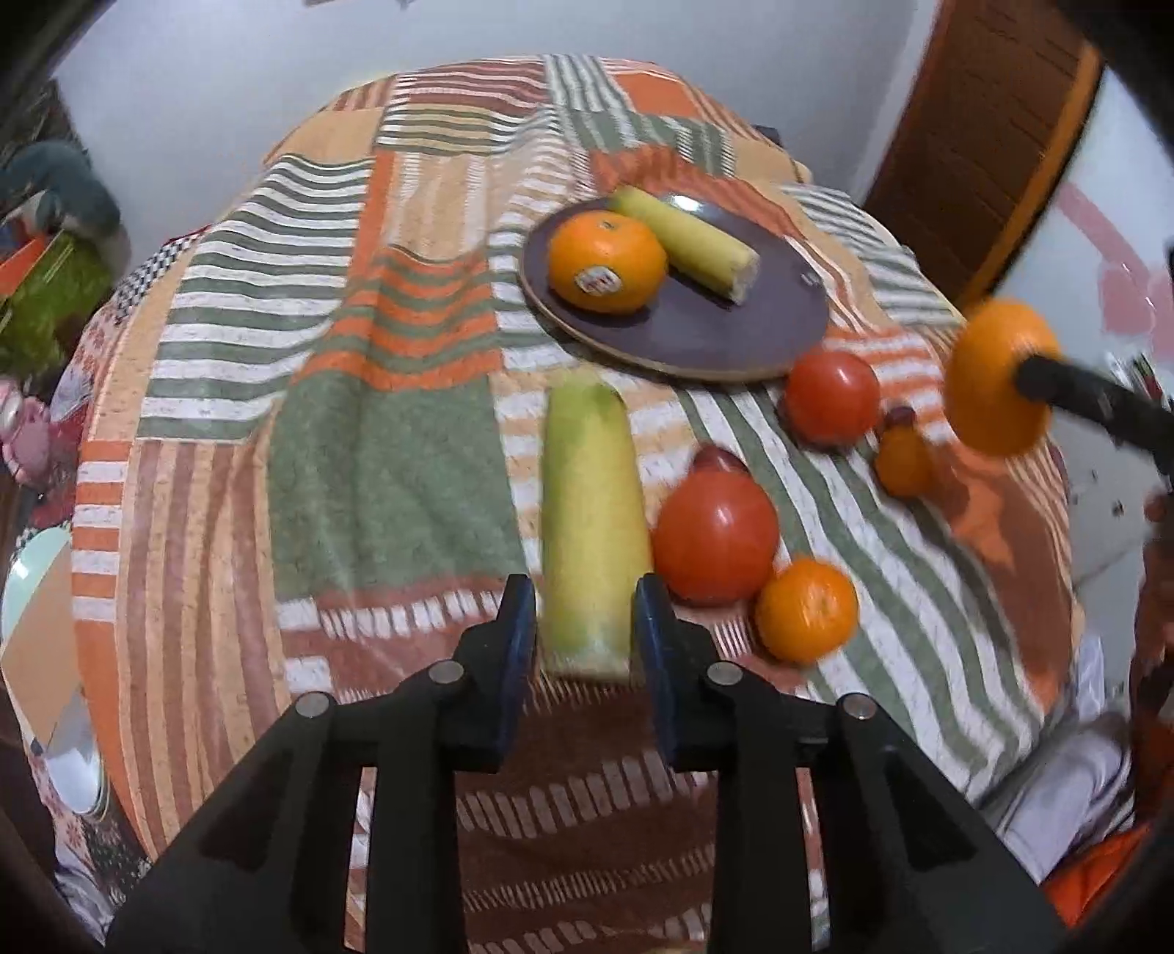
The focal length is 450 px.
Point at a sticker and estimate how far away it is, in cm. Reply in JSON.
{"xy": [598, 282], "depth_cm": 20.7}
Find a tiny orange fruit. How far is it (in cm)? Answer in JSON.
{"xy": [907, 459], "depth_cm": 17.2}
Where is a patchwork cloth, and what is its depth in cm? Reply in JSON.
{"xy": [353, 441], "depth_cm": 17.3}
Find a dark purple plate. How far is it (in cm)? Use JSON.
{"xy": [734, 331], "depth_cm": 24.0}
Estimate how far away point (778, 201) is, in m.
0.34
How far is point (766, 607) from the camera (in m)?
0.14
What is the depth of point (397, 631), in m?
0.14
